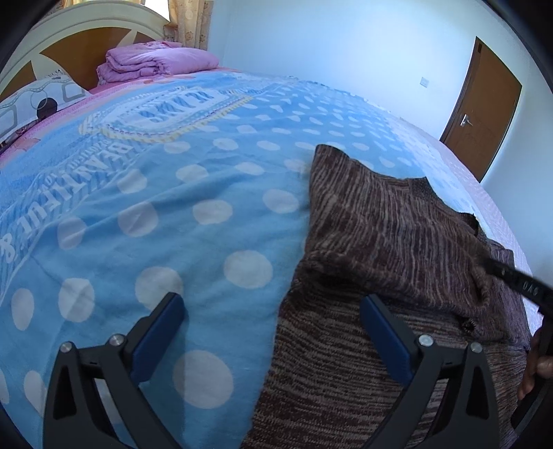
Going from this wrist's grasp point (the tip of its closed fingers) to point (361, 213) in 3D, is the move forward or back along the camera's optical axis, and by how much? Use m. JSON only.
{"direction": "forward", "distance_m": 0.033}

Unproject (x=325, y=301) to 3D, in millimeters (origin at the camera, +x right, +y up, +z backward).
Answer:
(32, -39, -117)

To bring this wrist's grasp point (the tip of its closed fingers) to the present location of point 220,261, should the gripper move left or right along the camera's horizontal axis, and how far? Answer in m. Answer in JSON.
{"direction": "left", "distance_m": 0.031}

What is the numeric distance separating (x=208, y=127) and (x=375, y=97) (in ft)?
6.945

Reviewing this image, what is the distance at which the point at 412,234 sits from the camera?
0.532 ft

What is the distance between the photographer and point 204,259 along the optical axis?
4.98 inches

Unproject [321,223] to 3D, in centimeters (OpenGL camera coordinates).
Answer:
(3.8, 0.9, -15.2)

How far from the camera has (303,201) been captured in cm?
18.7

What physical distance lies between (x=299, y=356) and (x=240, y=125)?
302 millimetres

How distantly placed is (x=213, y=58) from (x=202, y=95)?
0.936m

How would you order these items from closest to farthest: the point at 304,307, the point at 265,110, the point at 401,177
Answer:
the point at 304,307 → the point at 401,177 → the point at 265,110

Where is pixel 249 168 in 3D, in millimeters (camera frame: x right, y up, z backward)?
(-21, 69, -208)

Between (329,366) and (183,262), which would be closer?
(329,366)

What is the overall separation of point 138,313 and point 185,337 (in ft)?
0.099

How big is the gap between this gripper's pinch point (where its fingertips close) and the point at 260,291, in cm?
1.1

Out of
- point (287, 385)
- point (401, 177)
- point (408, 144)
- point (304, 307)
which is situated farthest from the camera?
point (408, 144)

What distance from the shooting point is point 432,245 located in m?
0.158

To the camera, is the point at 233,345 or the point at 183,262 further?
the point at 183,262

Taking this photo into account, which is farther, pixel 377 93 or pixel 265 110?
pixel 377 93

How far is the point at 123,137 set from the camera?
20.8 cm

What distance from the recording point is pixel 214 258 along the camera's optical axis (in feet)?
0.423

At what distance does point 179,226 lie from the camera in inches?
5.46

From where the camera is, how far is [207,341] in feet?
0.309

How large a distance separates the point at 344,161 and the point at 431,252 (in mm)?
129

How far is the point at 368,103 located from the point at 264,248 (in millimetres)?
1152

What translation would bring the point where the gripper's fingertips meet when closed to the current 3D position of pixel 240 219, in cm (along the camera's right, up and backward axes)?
(-2.2, 4.7, -2.7)

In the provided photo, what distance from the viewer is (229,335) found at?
9.9 centimetres
